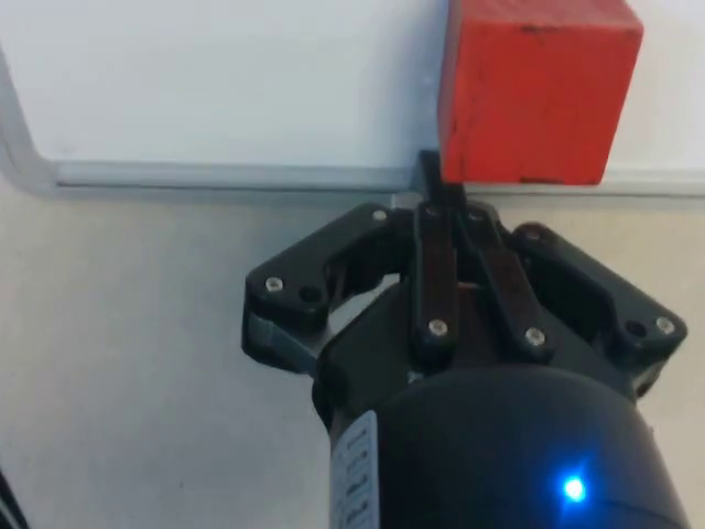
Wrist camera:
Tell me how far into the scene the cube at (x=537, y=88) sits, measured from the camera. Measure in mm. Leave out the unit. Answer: 189
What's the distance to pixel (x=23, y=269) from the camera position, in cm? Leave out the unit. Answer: 31.1
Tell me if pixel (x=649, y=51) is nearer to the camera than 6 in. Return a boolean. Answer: False
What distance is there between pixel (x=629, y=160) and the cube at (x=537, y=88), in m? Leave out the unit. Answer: 0.090
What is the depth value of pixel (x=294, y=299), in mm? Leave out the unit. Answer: 153
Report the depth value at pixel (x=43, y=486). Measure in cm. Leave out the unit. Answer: 41.3
